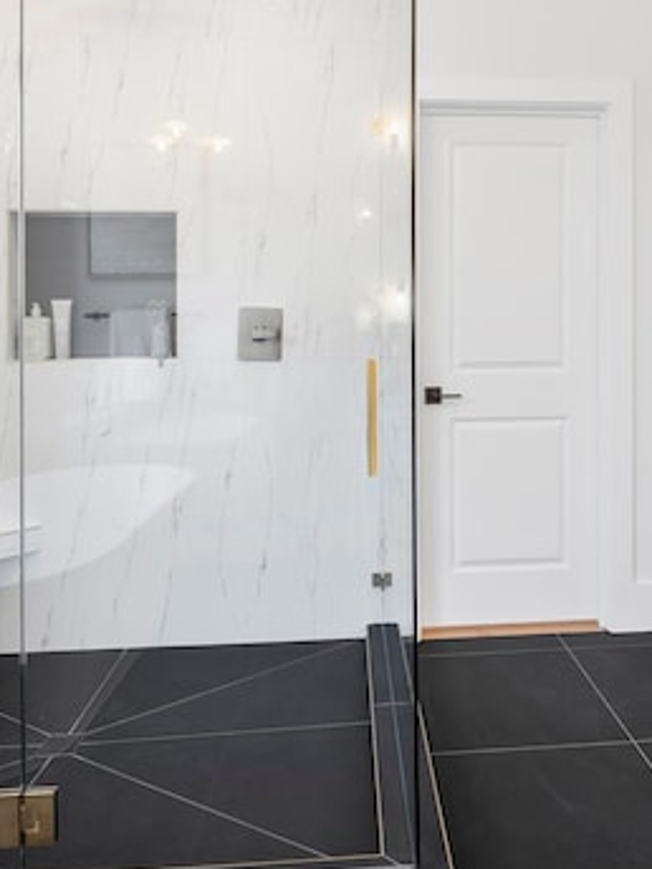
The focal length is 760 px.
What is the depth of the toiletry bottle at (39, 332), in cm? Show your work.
Edge pixels: (34, 302), (37, 362)
True size ≈ 13.9 cm
Size in the image = √((37 - 34)² + (362 - 302)²) = 60 px
Distance = focal length × true size / size in the image = 760 × 13.9 / 60 = 176.1 cm
